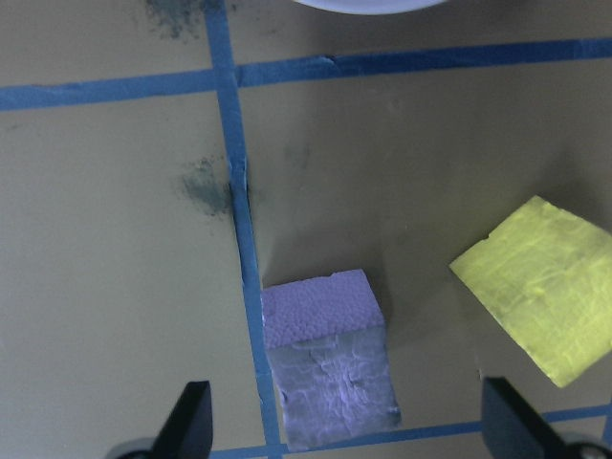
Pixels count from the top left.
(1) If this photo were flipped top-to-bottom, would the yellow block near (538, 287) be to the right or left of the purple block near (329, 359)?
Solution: right
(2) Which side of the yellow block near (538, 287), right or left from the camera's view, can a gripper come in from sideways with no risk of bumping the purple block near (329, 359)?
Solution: right
